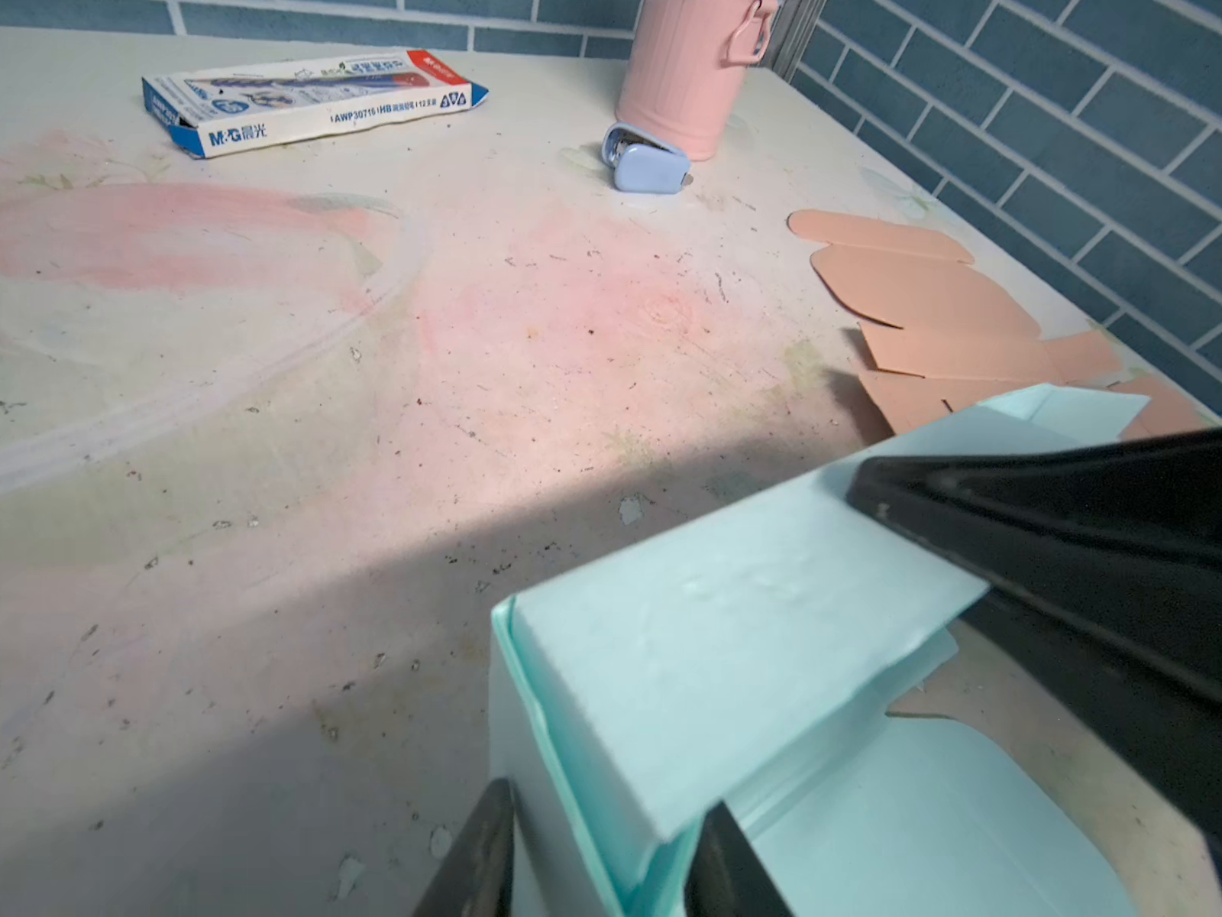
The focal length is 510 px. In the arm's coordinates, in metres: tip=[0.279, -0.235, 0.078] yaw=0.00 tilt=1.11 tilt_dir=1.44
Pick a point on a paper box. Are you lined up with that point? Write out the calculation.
Paper box: pixel (713, 635)
Going straight down, the gripper lands at: (589, 799)
Error right in the image ≈ 0.010 m
Error up in the image ≈ 0.017 m
Image right, in the arm's axes = (cos(yaw), sin(yaw)) = (cos(0.00), sin(0.00)) = (1.000, 0.000)
Image up, in the arm's axes = (-sin(yaw), cos(yaw)) = (0.000, 1.000)
Move = error right · image right + error up · image up = 0.010 · (1.000, 0.000) + 0.017 · (0.000, 1.000) = (0.010, 0.017) m
Goal = tip + move = (0.279, -0.235) + (0.010, 0.017) = (0.289, -0.218) m
Length of the move = √(0.010² + 0.017²) = 0.01972 m
Lined up (within 0.02 m)? 0.01972 < 0.02, so yes
